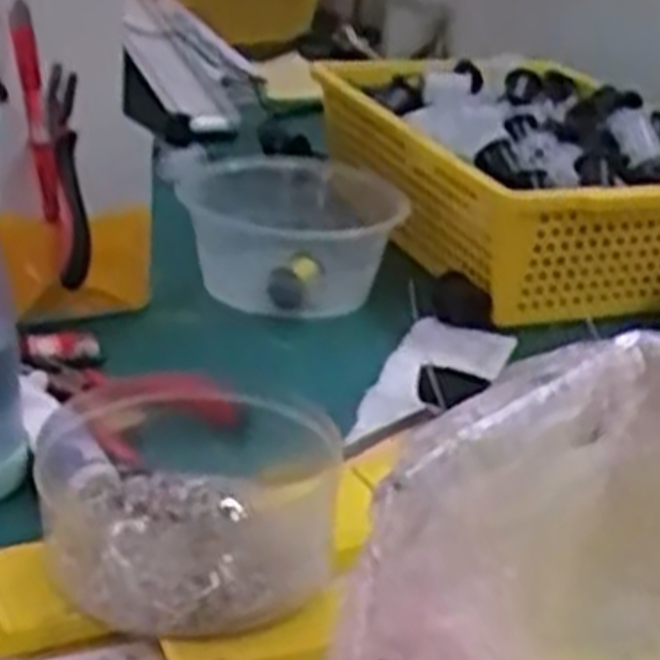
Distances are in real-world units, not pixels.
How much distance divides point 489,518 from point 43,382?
0.365 meters

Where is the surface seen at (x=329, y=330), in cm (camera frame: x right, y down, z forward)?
(-0.1, 0.1, 84.7)

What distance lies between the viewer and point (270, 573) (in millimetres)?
500

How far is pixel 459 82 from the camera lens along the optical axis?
42.04 inches

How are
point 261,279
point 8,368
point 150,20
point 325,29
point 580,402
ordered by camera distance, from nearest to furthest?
point 580,402 → point 8,368 → point 261,279 → point 150,20 → point 325,29

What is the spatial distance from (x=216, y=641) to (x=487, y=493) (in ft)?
0.495

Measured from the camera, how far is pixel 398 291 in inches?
34.72

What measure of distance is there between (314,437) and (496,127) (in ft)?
1.428

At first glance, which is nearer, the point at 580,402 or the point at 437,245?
the point at 580,402

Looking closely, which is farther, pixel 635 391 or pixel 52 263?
pixel 52 263

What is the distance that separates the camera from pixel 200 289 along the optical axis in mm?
918

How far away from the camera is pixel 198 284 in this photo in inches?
36.42

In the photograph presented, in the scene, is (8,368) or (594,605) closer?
(594,605)

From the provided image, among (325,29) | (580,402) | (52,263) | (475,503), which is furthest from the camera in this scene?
(325,29)

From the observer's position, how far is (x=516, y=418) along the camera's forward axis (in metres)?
0.392

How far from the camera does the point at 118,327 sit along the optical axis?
842mm

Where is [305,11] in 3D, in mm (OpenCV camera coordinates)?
(-40, -521, 2142)

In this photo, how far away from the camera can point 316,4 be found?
213.2 centimetres

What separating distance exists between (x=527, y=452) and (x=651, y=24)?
98.2 centimetres

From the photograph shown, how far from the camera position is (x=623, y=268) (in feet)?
2.919

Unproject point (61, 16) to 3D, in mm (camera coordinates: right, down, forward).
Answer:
(-168, -195, 812)

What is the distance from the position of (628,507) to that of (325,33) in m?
1.840

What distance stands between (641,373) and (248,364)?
40.6 cm
